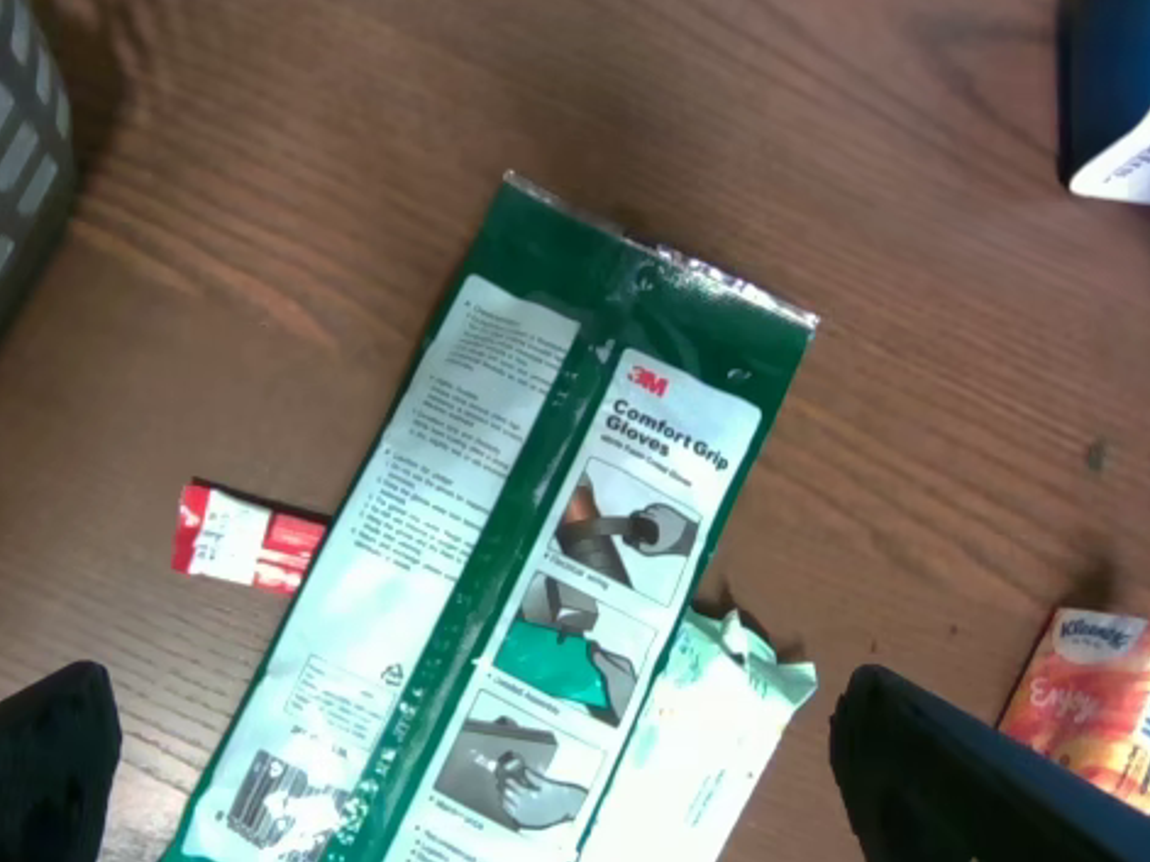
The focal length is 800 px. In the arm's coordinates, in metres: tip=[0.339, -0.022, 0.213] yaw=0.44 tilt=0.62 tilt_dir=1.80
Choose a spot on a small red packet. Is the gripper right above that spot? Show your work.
Small red packet: pixel (250, 538)
Going straight down, the gripper lands at: (385, 602)
Error right in the image ≈ -0.052 m
Error up in the image ≈ 0.023 m
Image right, in the arm's axes = (cos(yaw), sin(yaw)) = (cos(0.44), sin(0.44)) = (0.905, 0.426)
Image up, in the arm's axes = (-sin(yaw), cos(yaw)) = (-0.426, 0.905)
Move = error right × image right + error up × image up = -0.052 × (0.905, 0.426) + 0.023 × (-0.426, 0.905) = (-0.057, -0.001) m
Goal = tip + move = (0.339, -0.022) + (-0.057, -0.001) = (0.282, -0.023) m
Length of the move = √((-0.057)² + (-0.001)²) = 0.057 m
Lined up (within 0.02 m)? 0.057 ≥ 0.02, so no
